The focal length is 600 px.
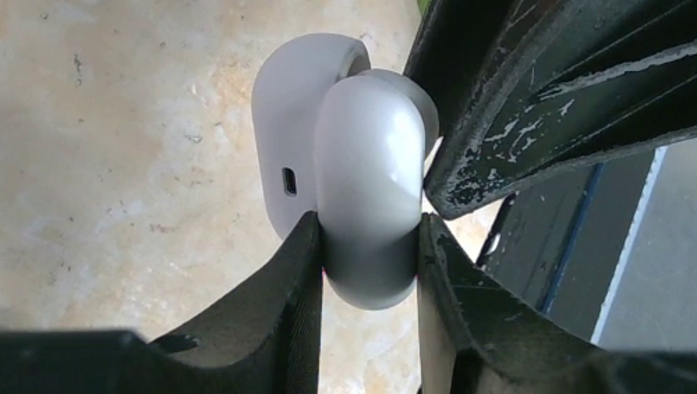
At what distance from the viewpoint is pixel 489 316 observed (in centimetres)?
8.5

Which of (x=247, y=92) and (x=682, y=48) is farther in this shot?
(x=247, y=92)

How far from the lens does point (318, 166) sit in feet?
0.41

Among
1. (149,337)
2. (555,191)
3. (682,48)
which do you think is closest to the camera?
(682,48)

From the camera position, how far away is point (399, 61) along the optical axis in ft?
1.02

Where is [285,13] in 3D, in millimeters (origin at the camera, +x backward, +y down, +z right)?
(-274, -85, -29)

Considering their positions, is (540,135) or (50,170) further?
(50,170)

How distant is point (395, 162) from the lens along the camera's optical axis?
120 millimetres

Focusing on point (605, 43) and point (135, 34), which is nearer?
point (605, 43)

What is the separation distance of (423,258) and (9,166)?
168mm

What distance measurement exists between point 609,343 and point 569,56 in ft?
1.22

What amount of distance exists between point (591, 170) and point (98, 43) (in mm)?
318

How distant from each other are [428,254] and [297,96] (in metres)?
0.05

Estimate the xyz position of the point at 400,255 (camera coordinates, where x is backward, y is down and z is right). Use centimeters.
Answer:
(-13.5, 1.3, 1.2)

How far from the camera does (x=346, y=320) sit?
1.000ft

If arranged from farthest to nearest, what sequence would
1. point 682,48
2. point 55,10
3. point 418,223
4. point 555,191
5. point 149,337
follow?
point 555,191 → point 149,337 → point 55,10 → point 418,223 → point 682,48

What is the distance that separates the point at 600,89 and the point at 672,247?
411 mm

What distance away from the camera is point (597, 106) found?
0.12m

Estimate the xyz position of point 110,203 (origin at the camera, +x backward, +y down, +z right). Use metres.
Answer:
(-0.238, 0.002, -0.092)

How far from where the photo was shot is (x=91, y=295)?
23.7 cm

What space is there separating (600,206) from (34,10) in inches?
13.93

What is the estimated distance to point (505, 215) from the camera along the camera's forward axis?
0.36 metres

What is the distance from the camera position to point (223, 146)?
10.30 inches
